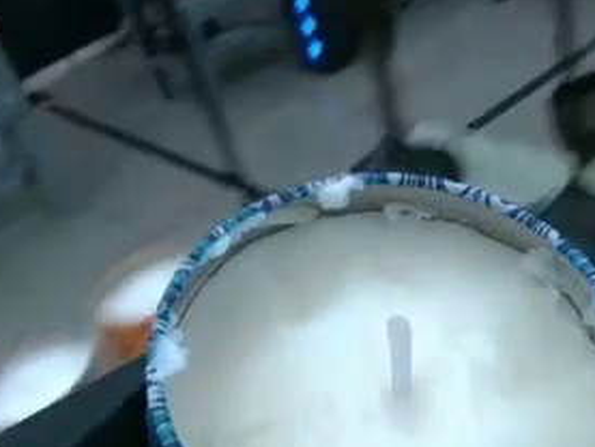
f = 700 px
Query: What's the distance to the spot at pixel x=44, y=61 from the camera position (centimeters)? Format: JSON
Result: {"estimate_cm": 478}
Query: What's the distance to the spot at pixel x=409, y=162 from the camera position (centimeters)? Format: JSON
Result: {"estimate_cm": 40}
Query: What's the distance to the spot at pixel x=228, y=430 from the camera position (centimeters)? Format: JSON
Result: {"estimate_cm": 10}
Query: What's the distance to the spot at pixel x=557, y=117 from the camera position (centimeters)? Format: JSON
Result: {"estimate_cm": 58}
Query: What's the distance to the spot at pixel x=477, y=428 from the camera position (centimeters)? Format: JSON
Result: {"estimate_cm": 10}
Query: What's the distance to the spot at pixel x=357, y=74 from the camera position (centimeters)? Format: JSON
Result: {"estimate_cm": 385}
